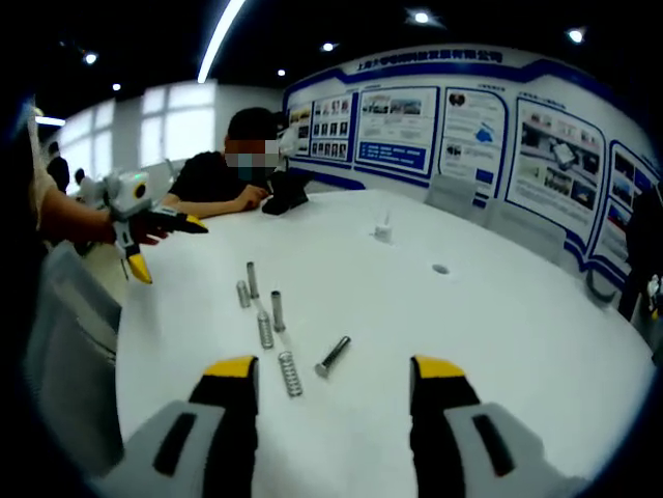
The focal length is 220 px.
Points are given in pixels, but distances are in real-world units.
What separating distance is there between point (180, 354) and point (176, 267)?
0.227 meters

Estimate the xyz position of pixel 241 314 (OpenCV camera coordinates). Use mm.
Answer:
(-129, 81, 275)

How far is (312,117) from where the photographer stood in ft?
10.766

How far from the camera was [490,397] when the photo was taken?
0.167 meters

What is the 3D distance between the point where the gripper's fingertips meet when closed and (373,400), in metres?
0.107

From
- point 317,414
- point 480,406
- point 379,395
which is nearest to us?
point 480,406

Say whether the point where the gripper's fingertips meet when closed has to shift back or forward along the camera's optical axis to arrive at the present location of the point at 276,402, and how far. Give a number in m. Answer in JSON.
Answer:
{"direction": "forward", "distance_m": 0.047}

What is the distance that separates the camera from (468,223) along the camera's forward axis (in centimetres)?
81.8

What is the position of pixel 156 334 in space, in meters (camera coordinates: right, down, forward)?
(-0.242, 0.106, 0.208)

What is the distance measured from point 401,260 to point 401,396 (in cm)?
30.7

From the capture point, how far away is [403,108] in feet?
6.413

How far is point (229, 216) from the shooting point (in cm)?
63.2

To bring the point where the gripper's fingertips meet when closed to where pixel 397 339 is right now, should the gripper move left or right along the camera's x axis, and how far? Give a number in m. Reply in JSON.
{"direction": "right", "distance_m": 0.076}

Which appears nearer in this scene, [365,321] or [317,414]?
[317,414]

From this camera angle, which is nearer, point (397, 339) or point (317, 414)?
point (317, 414)

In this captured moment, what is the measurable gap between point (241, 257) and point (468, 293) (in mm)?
451

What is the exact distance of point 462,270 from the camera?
1.443ft

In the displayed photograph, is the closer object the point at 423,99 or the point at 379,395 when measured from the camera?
the point at 379,395

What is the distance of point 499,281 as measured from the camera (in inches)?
15.88

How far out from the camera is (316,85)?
296.9 cm

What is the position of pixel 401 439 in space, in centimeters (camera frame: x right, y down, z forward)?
(6.1, 16.8, 14.1)

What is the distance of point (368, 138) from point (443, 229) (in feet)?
7.550

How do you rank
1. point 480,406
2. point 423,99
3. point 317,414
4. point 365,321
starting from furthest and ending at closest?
point 423,99
point 365,321
point 317,414
point 480,406

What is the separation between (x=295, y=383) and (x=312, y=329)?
0.083 meters

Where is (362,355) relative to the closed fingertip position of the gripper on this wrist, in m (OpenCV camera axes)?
(0.027, 0.054, 0.110)

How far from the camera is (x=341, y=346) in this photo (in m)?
0.233

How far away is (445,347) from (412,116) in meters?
2.437
